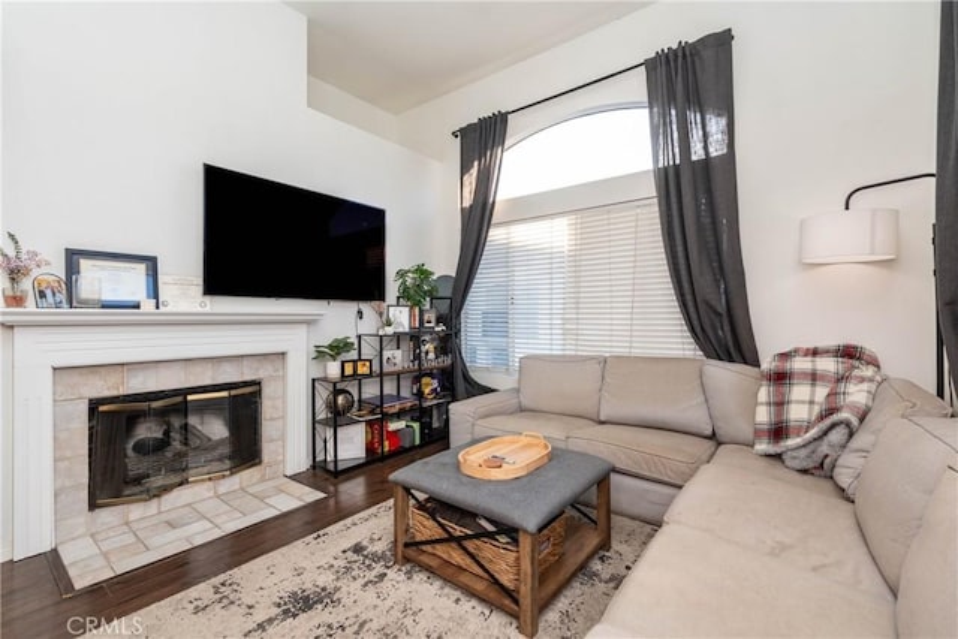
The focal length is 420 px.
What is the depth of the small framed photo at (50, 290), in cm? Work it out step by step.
Opposite edges: (50, 272), (50, 308)
True size ≈ 17.3 cm
Size in pixels = 308 − 272 = 36 px
Depth = focal length × true size ÷ size in pixels = 420 × 17.3 ÷ 36 = 201.8 cm
